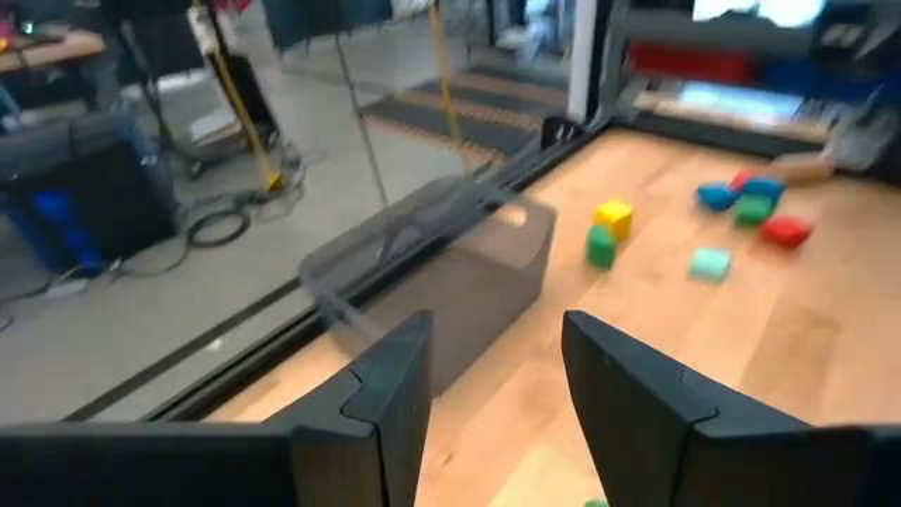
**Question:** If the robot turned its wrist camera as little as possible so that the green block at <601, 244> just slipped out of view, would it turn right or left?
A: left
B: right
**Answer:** A

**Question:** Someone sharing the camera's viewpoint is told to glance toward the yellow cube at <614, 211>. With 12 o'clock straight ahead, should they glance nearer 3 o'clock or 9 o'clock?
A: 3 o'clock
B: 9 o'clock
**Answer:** A

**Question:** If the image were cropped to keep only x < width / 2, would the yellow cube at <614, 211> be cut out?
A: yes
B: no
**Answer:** A

